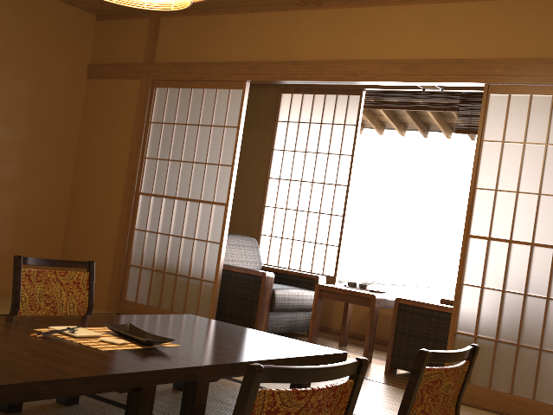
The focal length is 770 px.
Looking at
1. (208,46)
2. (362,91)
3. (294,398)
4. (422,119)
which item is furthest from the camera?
(422,119)

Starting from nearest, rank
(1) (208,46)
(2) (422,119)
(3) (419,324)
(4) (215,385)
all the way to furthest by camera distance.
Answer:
(4) (215,385) → (3) (419,324) → (1) (208,46) → (2) (422,119)

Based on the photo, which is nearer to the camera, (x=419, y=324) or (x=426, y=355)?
(x=426, y=355)

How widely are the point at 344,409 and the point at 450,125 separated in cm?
656

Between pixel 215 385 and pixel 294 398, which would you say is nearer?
pixel 294 398

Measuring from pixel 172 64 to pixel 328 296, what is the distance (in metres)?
2.24

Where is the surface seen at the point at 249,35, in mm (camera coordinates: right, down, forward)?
(-199, -1294, 5820)

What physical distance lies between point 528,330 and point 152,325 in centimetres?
433

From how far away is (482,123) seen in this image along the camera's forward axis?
465 centimetres

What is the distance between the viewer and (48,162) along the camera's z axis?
6.64 meters

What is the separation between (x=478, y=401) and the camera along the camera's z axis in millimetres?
4468

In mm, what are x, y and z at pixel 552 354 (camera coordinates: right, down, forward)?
(2452, 1307, 6667)

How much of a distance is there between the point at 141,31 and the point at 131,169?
1.17 m

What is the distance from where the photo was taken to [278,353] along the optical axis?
3.21m

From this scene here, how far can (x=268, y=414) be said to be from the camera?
6.26 feet

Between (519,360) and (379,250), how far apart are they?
275 inches

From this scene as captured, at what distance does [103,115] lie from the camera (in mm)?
6703

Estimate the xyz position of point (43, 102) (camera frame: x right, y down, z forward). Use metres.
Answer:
(-1.94, -0.87, 6.55)

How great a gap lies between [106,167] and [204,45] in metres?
1.39

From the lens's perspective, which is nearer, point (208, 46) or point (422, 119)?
point (208, 46)

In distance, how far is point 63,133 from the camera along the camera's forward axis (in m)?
6.74

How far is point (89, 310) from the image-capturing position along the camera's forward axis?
434 centimetres

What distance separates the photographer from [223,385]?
13.6 ft
